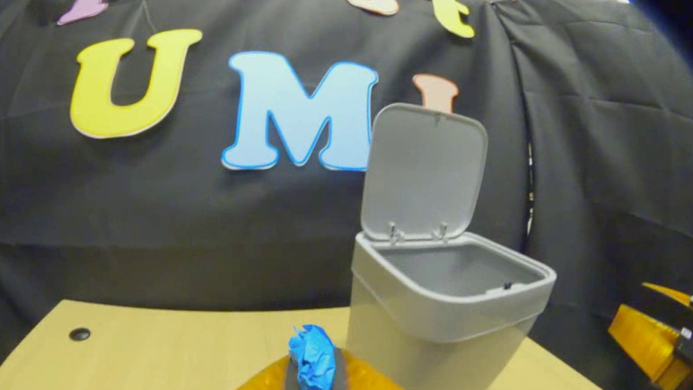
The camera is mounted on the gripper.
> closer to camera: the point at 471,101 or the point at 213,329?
point at 213,329
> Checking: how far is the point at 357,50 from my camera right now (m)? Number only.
0.679
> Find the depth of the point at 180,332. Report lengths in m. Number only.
0.482
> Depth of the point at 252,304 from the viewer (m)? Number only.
0.656
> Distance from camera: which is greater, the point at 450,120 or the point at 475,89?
point at 475,89
